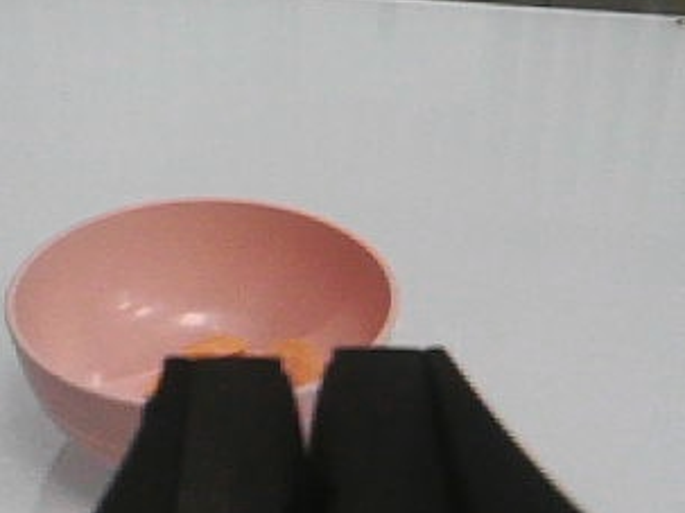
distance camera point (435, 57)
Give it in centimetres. I'd estimate 78.4 centimetres.
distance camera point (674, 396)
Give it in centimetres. I'd estimate 45.3 centimetres.
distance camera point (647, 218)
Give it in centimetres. I'd estimate 58.4 centimetres.
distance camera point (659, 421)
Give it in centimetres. I'd estimate 43.8 centimetres.
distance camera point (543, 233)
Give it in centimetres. I'd estimate 56.2 centimetres.
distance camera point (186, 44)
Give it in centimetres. I'd estimate 78.1 centimetres.
